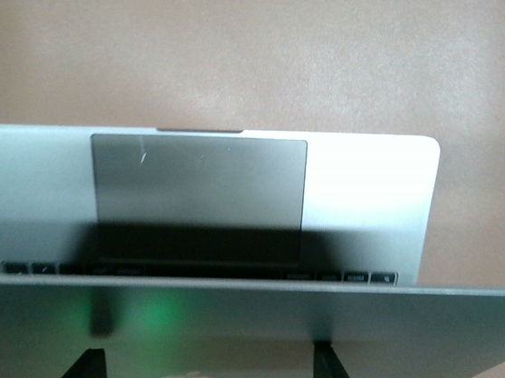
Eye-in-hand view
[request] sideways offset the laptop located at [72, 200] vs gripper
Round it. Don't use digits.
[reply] four inches left
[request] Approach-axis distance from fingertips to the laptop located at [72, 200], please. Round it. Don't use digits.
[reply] three inches
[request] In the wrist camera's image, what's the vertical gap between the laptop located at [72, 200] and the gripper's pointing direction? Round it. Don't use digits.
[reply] three inches up
